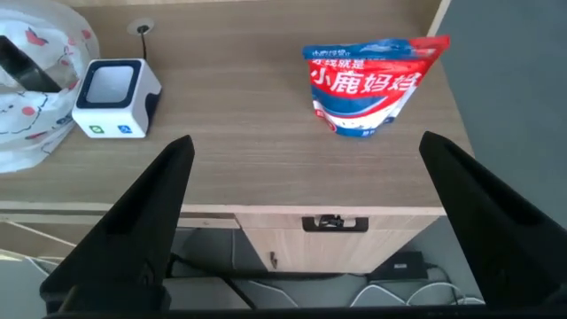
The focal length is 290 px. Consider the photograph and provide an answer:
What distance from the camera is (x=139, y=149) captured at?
0.450 m

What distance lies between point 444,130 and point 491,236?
0.430 metres

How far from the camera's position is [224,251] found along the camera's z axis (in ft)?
3.444

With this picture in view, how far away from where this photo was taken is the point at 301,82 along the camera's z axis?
520mm

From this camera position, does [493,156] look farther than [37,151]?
Yes

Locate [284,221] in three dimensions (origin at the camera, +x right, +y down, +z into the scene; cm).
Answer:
(0.1, 11.0, 49.9)

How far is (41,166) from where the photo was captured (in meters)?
0.436

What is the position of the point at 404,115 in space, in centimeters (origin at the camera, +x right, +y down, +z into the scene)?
(19.9, -7.1, 47.9)

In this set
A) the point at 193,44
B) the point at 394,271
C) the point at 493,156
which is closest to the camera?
the point at 193,44

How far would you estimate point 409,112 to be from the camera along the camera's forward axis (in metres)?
0.480

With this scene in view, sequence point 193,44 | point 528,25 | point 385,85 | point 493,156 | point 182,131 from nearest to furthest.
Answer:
point 385,85 → point 182,131 → point 193,44 → point 493,156 → point 528,25

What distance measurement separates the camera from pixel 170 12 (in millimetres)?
645

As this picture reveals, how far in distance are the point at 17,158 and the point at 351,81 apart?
0.489 metres

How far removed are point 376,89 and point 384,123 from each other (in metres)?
0.111

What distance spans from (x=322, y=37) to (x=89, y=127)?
45.1cm

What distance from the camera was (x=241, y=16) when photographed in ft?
2.073

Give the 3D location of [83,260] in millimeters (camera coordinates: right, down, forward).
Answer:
(-48, 24, 68)

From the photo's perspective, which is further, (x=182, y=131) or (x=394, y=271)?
(x=394, y=271)

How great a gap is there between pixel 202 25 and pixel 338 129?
395mm

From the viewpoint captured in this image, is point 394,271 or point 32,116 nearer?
point 32,116

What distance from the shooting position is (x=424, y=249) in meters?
1.061

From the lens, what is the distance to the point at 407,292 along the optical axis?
99.5 centimetres

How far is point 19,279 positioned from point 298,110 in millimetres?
1239
